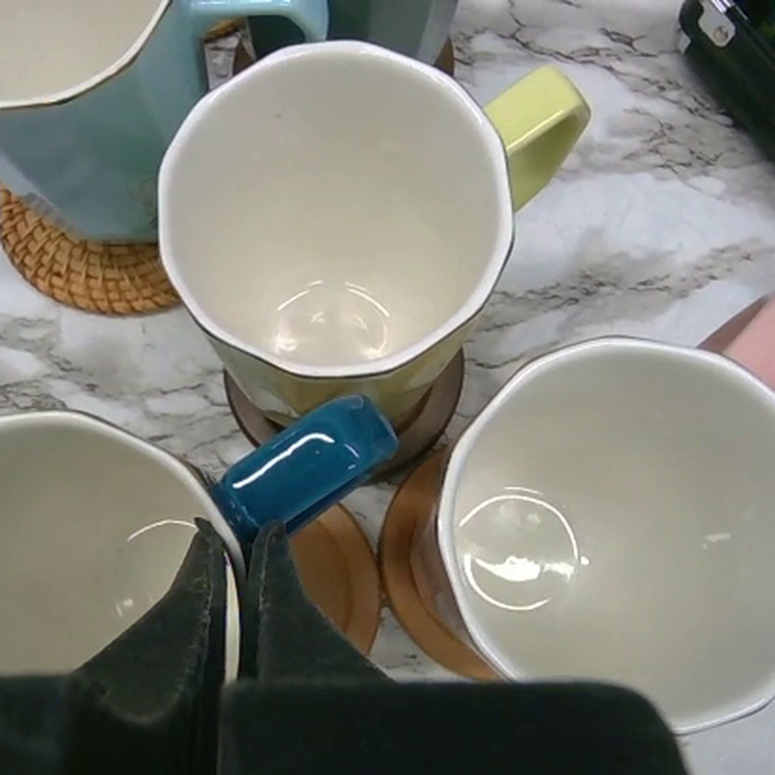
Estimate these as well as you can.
Prompt: How wide does the yellowish cup at (330, 209) measure?
1: 1.9 inches 2: 5.0 inches 3: 3.1 inches 4: 8.0 inches
Response: 3

Prompt: Need the farther of the blue cup at (0, 546) and the yellowish cup at (330, 209) from the camera.
1: the yellowish cup 2: the blue cup
Response: 1

Prompt: Depth estimate for the pink cup at (640, 529), please.
1: 8.3 inches 2: 5.2 inches
Response: 1

